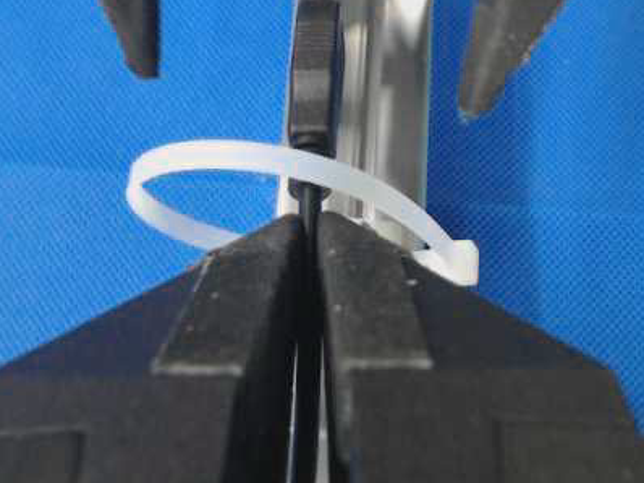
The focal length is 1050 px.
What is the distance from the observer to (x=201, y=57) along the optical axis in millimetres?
251

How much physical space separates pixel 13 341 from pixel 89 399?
154 mm

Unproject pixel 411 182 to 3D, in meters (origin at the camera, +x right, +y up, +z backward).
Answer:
(0.018, 0.012, -0.212)

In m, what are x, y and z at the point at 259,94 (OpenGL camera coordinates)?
(-0.015, 0.035, -0.248)

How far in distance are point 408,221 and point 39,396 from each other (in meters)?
0.099

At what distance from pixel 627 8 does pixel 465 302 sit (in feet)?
0.575

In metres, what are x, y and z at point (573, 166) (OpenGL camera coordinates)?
(0.058, 0.017, -0.243)

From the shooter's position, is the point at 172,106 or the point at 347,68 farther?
the point at 172,106

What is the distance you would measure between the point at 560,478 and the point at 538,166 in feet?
0.587

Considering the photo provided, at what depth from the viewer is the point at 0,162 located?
240 millimetres

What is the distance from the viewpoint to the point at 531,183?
241mm

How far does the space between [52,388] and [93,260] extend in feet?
0.507

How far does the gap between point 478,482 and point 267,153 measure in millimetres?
101

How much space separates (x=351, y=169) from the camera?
0.550 feet

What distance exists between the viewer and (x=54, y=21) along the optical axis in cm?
25.3

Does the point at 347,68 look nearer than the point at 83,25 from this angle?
Yes

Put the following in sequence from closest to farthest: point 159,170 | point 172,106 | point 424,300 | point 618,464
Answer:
point 618,464, point 424,300, point 159,170, point 172,106

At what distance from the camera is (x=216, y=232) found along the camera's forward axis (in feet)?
0.625

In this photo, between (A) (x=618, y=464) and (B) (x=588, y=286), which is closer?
(A) (x=618, y=464)

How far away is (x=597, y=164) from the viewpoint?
244mm

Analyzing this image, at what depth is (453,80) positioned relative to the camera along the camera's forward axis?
25.0 centimetres

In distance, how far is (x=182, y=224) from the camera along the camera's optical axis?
185 mm

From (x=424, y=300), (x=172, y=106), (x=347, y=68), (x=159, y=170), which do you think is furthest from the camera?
(x=172, y=106)
